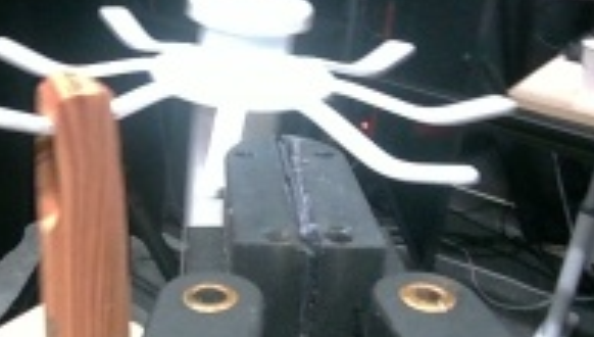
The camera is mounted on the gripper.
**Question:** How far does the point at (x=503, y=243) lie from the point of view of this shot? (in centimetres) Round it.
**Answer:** 216 cm

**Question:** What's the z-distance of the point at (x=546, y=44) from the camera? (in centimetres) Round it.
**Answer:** 173 cm

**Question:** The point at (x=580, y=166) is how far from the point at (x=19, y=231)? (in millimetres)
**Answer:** 1490 mm

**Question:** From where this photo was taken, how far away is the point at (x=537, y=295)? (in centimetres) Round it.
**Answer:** 193 cm

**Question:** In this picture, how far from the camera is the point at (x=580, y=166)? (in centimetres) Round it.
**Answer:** 189 cm

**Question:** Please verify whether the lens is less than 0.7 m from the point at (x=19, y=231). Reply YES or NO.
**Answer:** NO

